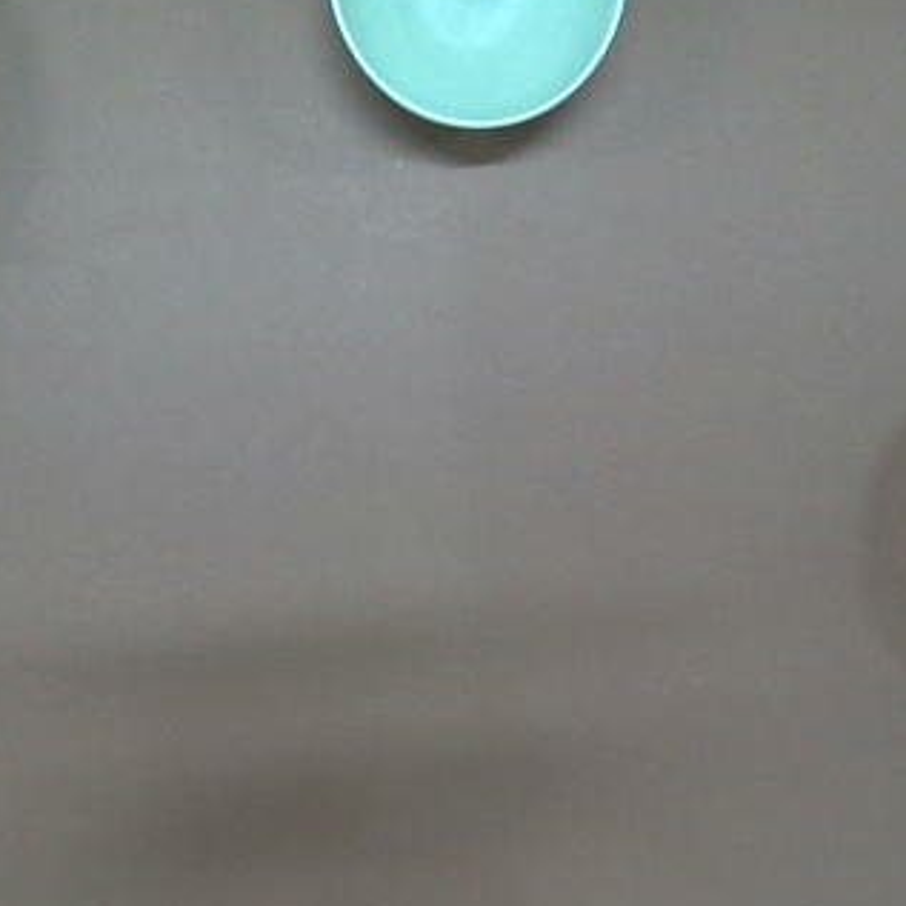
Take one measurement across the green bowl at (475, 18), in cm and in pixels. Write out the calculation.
Physical size ~ 12.8 cm
Opposite edges: (338, 22), (618, 22)
Size in the image = 618 - 338 = 280 px
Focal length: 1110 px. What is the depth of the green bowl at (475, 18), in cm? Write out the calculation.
Depth = focal length * physical size / size in the image = 1110 * 12.8 / 280 = 50.7 cm
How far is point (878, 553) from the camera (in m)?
0.61
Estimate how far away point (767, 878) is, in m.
0.64
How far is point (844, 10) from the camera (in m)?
0.55
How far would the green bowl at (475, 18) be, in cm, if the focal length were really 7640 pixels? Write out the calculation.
Depth = focal length * physical size / size in the image = 7640 * 12.8 / 280 = 349.3 cm
